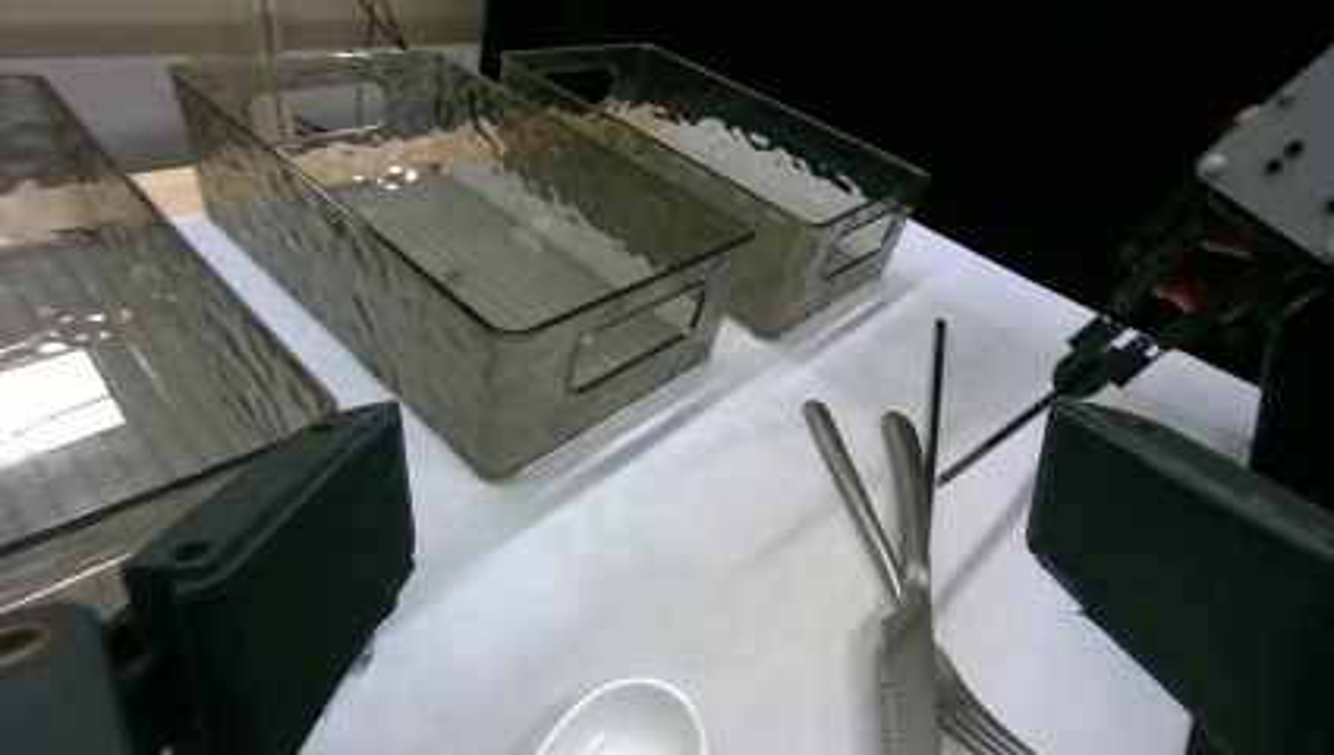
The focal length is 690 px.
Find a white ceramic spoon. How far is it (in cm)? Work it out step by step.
Position in the image: (637, 718)
Edges: (564, 717), (696, 717)
Size in the image = 696 - 564 = 132 px
Physical size ~ 4.0 cm
Distance = focal length * physical size / size in the image = 690 * 4.0 / 132 = 20.9 cm
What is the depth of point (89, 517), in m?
0.148
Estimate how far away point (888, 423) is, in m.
0.355
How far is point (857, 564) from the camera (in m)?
0.282
